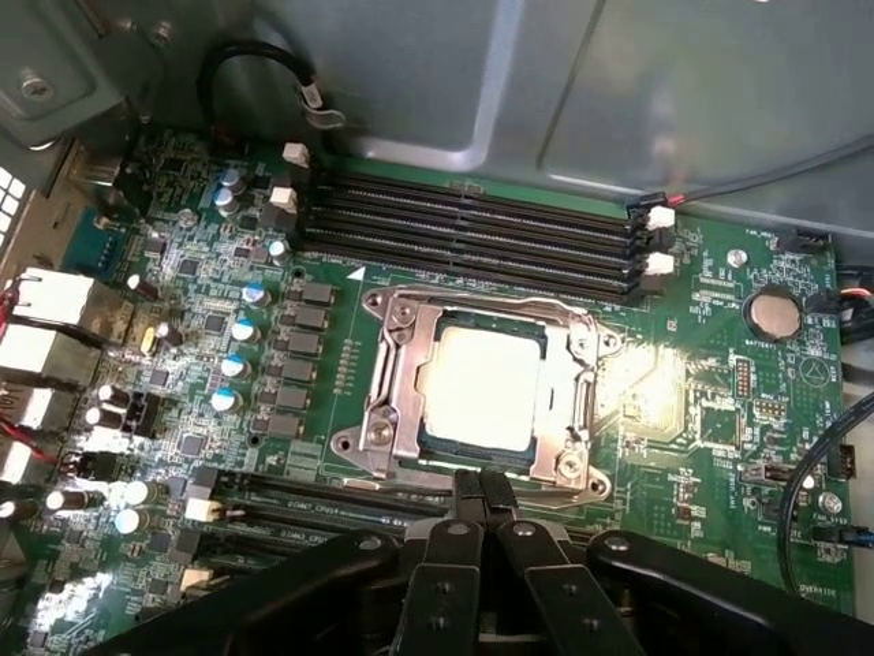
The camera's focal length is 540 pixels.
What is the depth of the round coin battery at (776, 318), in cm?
21.1
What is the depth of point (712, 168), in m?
0.201
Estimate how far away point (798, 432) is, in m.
0.205
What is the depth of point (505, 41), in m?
0.164
